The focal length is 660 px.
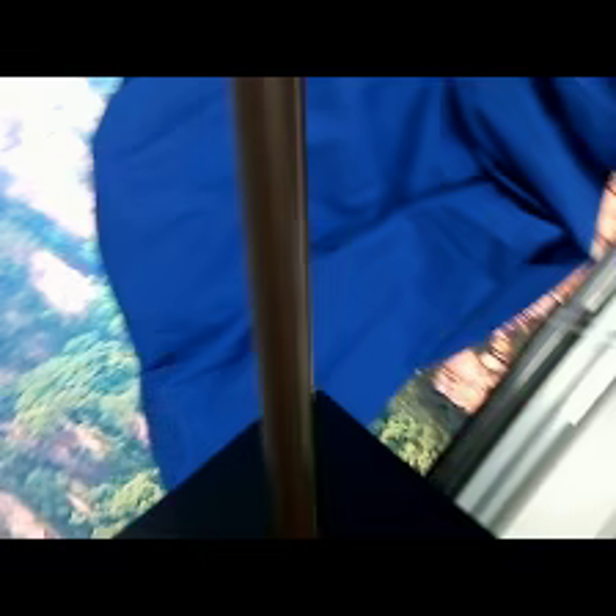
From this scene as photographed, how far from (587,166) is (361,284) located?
0.167m

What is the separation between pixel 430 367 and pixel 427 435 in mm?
52

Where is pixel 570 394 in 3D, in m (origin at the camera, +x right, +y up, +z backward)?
(0.210, -0.057, -0.489)

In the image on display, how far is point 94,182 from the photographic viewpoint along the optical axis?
457 millimetres

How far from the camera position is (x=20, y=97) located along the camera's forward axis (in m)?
0.452

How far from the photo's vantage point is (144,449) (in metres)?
0.487

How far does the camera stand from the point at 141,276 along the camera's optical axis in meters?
0.466

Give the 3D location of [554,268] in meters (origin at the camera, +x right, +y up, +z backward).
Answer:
(0.172, 0.032, -0.427)

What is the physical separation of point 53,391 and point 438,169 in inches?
12.59

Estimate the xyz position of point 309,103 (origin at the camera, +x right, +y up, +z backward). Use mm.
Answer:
(15, 147, -452)

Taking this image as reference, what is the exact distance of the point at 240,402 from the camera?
1.520 feet

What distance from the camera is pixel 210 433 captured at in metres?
0.463

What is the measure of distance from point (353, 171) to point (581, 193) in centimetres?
15.1

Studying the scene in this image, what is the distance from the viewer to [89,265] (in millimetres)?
467

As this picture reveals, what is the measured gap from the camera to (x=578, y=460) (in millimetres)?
493

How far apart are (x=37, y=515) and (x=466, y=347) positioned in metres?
0.338

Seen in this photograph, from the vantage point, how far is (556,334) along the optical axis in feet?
1.589

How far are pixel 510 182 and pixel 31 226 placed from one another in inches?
13.09
